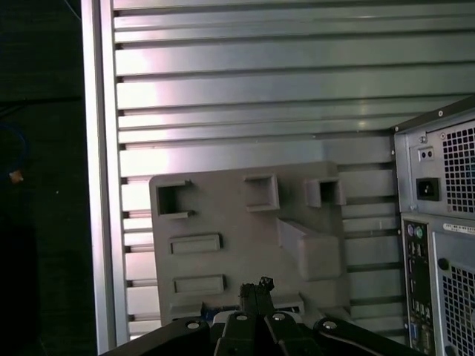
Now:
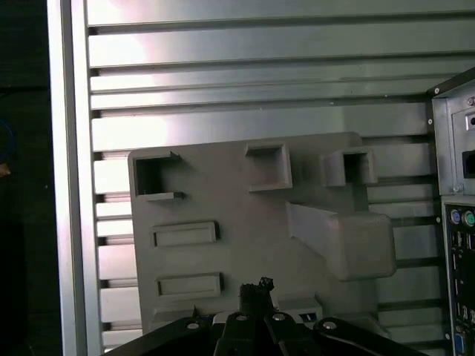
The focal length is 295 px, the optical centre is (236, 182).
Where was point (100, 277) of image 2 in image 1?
[126, 278]
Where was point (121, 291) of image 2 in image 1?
[143, 289]
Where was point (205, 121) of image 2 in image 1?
[212, 152]
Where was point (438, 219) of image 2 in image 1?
[399, 232]
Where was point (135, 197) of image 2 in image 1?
[157, 217]
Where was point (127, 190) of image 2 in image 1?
[148, 208]
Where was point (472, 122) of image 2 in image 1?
[423, 156]
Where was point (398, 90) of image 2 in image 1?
[367, 127]
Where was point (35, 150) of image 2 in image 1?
[47, 158]
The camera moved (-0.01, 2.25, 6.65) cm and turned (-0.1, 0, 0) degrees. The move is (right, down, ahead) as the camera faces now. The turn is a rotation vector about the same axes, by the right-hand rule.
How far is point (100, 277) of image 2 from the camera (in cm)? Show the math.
Match in image 1: (126, 278)
Lens distortion: small
Without the rotation = (126, 278) rotated by (0.1, 0, 0) degrees = (126, 277)
Shift in x = 126 − 100 = 26 px
Pixels from centre = 126 − 236 = -110 px
Depth = (focal length × move right − pixels from centre × move ahead) / shift = (295 × (-0.01) − (-110) × 6.65) / 26 = (-2.95 − (-731.5)) / 26 = 728.55 / 26 = 28.0 cm
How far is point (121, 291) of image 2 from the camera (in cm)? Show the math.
Match in image 1: (143, 289)
Lens distortion: small
Without the rotation = (143, 289) rotated by (0.1, 0, 0) degrees = (143, 288)
Shift in x = 143 − 121 = 22 px
Pixels from centre = 143 − 236 = -93 px
Depth = (focal length × move right − pixels from centre × move ahead) / shift = (295 × (-0.01) − (-93) × 6.65) / 22 = (-2.95 − (-618.45)) / 22 = 615.5 / 22 = 28.0 cm
